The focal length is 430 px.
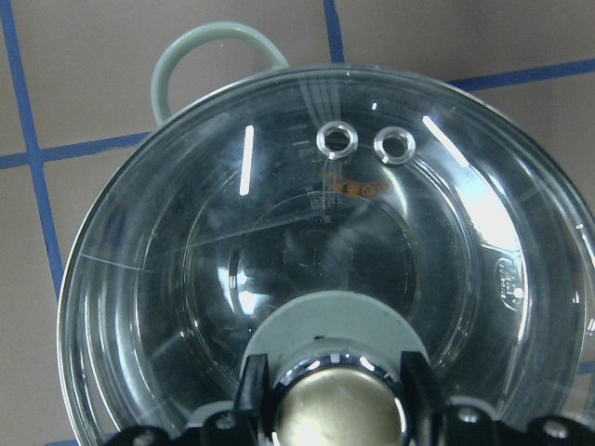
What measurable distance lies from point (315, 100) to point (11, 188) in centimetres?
28.2

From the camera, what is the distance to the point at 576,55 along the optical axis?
1.063 feet

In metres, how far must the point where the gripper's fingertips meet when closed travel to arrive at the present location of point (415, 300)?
0.090

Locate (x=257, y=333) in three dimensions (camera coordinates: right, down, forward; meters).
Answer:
(-0.016, 0.040, 0.157)

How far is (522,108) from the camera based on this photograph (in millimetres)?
328

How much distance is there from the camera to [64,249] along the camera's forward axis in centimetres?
34.2

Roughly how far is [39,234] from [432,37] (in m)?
0.342

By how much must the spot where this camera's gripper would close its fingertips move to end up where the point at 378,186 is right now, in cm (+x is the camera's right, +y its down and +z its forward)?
(2.6, -7.6, 4.9)

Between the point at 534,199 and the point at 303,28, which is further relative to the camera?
the point at 303,28

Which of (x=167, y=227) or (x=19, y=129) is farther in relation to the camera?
(x=19, y=129)

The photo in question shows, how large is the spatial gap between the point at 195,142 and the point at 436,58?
0.729 ft

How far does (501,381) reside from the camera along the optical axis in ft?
0.668

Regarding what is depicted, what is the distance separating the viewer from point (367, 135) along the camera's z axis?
19.4 cm

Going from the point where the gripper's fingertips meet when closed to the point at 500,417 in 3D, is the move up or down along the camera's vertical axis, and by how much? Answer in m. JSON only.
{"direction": "down", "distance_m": 0.034}

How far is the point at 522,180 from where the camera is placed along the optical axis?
7.15 inches

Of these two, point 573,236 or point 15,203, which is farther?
point 15,203

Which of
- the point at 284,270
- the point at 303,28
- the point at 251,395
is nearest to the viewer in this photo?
the point at 251,395

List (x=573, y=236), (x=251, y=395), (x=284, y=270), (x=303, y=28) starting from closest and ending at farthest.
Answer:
(x=251, y=395), (x=573, y=236), (x=284, y=270), (x=303, y=28)

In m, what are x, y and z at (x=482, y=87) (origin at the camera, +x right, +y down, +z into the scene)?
(0.138, -0.103, 0.327)

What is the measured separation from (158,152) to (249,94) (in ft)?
0.151

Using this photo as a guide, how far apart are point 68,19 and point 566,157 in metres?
0.397

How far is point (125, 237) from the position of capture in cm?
19.2

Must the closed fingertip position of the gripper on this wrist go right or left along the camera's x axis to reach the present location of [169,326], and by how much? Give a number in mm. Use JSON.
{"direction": "left", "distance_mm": 77}

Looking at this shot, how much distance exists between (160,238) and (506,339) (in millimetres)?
170

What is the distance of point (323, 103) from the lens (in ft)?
0.606

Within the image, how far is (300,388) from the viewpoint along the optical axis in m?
0.132

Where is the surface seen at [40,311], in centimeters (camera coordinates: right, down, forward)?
(-21.1, 7.3, 34.7)
